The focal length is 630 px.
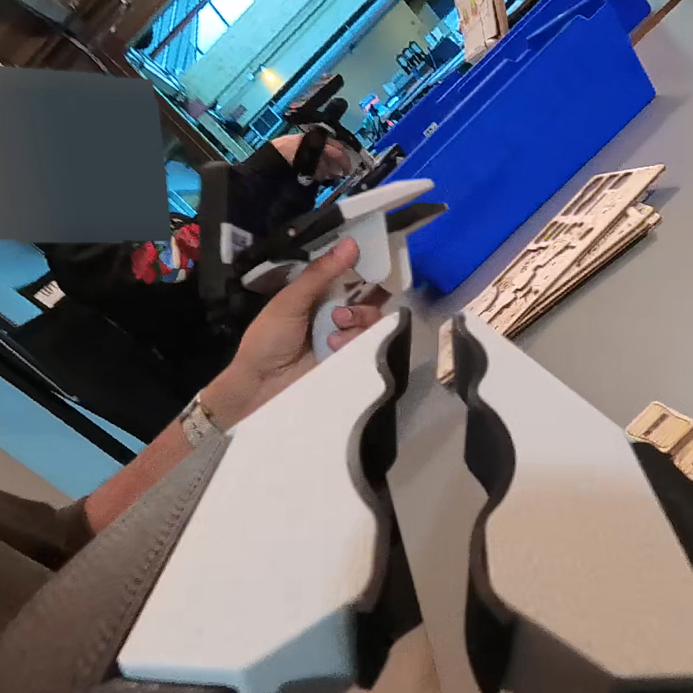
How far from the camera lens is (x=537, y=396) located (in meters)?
0.100

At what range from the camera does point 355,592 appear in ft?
0.232

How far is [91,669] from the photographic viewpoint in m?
0.067

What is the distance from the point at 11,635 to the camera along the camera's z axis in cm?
7.2

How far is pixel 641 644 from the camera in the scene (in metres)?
0.061
